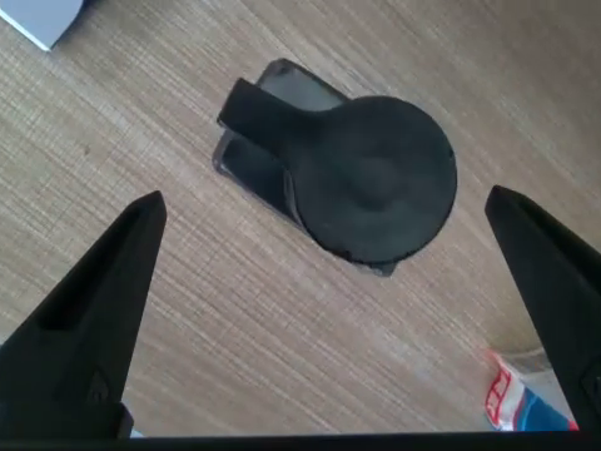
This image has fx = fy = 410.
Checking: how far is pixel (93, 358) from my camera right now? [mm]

75 mm

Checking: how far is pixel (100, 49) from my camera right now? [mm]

185 mm

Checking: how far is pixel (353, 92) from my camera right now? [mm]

207 mm

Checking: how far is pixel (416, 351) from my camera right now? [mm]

236 mm

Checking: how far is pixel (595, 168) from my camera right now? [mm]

235 mm

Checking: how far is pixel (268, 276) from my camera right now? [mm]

215 mm

